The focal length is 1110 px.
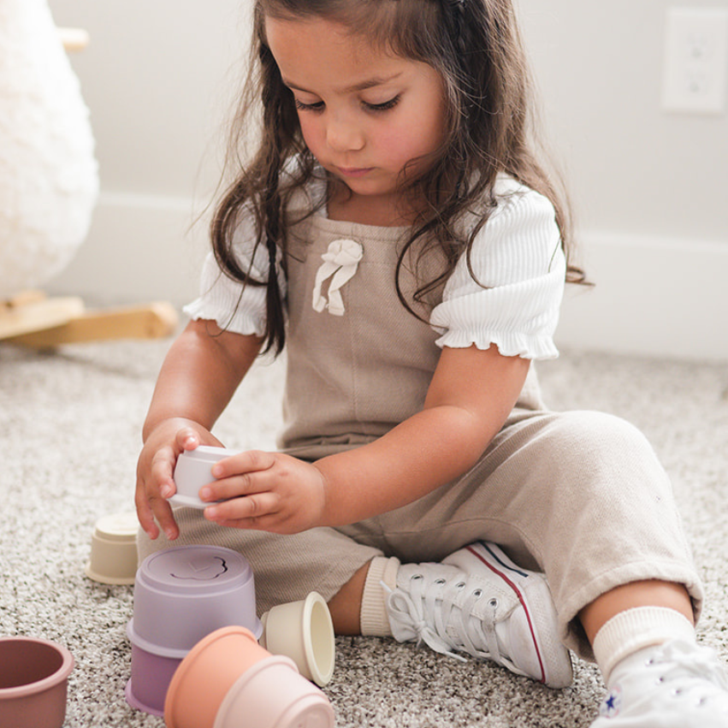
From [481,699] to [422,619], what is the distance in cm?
8

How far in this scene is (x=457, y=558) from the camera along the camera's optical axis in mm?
805

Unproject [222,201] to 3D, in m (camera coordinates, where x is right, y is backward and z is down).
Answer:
(-0.11, -0.86, -0.13)

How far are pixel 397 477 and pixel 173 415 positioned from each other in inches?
7.2

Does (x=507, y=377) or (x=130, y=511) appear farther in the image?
(x=130, y=511)

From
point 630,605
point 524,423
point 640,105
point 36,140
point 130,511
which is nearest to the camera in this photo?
point 630,605

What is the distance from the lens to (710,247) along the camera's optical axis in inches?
59.9

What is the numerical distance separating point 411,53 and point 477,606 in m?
0.37

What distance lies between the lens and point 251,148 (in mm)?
1008

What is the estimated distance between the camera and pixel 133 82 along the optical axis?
69.3 inches

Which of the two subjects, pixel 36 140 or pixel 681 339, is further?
pixel 681 339

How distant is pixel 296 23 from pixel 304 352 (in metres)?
0.27

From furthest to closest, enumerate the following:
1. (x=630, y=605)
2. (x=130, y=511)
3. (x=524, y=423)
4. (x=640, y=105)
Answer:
(x=640, y=105) → (x=130, y=511) → (x=524, y=423) → (x=630, y=605)

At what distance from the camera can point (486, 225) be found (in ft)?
2.57

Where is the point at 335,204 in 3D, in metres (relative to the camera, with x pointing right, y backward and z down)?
(-0.02, -0.86, -0.12)

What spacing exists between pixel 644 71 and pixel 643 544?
100 cm

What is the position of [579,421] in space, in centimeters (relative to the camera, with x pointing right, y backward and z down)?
(15, -78, 4)

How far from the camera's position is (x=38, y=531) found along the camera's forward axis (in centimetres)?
94

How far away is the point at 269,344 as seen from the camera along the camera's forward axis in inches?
35.2

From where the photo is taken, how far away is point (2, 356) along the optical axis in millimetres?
1491

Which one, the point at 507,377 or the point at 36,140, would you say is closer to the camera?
the point at 507,377

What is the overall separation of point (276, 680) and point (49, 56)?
3.06 feet

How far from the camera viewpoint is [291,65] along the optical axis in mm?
729
